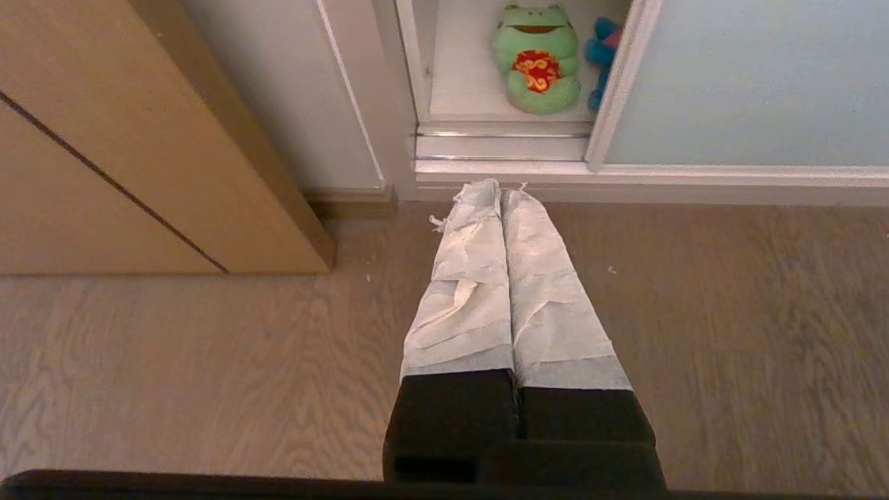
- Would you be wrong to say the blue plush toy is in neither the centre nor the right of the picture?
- yes
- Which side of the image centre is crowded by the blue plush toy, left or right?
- right
